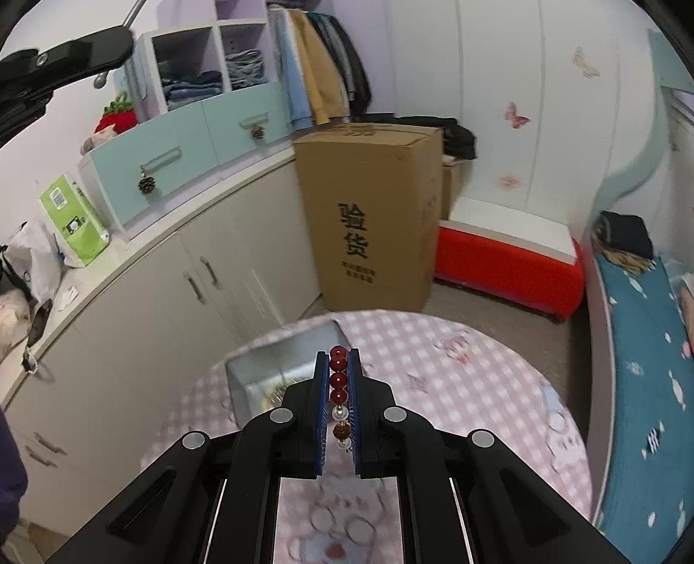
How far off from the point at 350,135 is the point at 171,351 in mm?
887

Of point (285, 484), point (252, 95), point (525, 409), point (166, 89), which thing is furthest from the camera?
point (252, 95)

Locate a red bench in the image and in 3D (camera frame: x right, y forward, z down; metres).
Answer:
(509, 260), at (0.726, 1.106, -0.104)

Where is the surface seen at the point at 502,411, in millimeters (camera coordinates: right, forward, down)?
(191, 277, 155)

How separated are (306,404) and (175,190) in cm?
85.9

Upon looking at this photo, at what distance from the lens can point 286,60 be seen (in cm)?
79.4

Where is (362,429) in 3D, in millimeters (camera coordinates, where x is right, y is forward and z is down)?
(5, 73, 43)

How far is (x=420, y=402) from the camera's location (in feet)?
1.006

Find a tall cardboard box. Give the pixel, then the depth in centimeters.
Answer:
(368,219), 93.8 centimeters

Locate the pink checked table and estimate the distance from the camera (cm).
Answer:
[453, 364], 34.0 cm

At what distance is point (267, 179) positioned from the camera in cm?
87.7

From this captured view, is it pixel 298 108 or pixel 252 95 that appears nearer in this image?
pixel 252 95

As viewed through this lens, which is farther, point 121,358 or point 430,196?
point 430,196

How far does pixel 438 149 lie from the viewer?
898mm

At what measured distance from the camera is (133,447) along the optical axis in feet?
1.946

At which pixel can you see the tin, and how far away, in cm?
(238, 381), 30.9 cm

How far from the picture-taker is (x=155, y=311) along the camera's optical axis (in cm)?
64.0

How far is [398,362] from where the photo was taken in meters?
0.354

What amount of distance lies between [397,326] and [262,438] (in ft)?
1.142

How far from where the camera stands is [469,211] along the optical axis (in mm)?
1263

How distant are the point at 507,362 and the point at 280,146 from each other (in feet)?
3.439
